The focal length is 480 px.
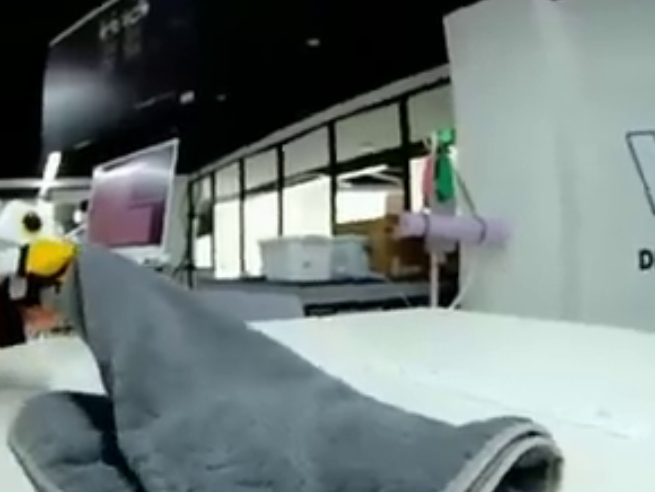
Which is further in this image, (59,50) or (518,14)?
(518,14)

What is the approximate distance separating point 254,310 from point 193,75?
1.879 m

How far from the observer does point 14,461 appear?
0.227 metres

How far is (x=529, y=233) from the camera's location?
2583mm

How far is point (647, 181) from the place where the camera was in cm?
215.9

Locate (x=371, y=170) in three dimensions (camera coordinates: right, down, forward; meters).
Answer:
(0.430, -0.734, 4.582)

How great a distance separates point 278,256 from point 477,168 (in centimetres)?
132.9

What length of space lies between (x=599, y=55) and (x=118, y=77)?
2.604m

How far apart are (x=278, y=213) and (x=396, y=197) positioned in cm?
180.5

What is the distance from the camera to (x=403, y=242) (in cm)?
294.8

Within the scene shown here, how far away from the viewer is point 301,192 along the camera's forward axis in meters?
5.423

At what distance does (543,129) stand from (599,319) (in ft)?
3.628

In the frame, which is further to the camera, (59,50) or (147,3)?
(59,50)

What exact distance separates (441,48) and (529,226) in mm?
1801

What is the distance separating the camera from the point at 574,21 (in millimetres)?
2430

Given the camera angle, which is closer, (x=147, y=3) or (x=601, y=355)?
(x=601, y=355)

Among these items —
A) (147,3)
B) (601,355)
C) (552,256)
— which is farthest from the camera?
(552,256)

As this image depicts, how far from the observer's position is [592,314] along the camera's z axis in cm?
237.5

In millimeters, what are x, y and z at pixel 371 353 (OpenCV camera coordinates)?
(61, 144, 633)

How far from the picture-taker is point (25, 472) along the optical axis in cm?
21.5

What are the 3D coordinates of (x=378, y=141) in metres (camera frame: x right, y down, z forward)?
(0.497, -1.016, 4.524)

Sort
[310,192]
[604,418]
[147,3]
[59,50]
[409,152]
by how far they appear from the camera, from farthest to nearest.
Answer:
1. [310,192]
2. [409,152]
3. [59,50]
4. [147,3]
5. [604,418]

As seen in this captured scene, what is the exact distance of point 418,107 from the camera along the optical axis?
4.134 m
